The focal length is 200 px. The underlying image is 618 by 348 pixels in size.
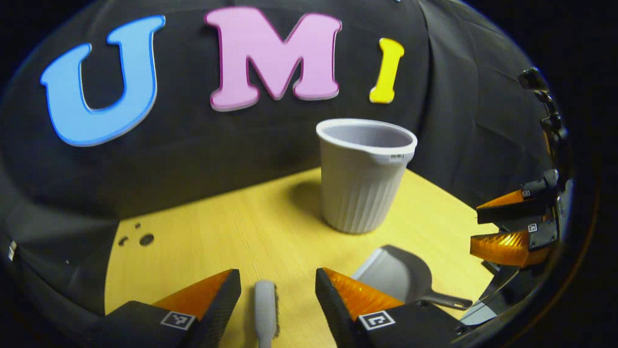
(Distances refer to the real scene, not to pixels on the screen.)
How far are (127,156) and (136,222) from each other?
29.2 centimetres

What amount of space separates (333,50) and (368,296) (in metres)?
0.530

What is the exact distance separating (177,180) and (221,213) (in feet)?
0.545

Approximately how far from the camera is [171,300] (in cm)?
6.9

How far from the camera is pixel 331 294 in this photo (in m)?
0.099

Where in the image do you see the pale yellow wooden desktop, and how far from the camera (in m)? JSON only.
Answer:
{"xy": [229, 235], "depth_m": 0.440}

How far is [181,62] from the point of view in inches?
10.43

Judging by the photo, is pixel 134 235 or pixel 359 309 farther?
pixel 134 235

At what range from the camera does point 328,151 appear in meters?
0.363

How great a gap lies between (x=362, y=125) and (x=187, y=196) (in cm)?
51.6

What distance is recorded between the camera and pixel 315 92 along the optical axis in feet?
1.496

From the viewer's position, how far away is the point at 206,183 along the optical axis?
1.536 feet

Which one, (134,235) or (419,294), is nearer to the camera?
(419,294)

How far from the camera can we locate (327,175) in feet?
1.338

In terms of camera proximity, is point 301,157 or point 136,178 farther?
point 301,157

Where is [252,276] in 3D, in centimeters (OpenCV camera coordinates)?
(-10.9, 23.9, 33.9)

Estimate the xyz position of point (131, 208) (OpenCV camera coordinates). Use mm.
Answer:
(-495, 107, 376)

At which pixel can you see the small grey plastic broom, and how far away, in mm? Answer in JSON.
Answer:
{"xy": [265, 321], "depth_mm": 224}

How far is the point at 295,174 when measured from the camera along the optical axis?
611 millimetres
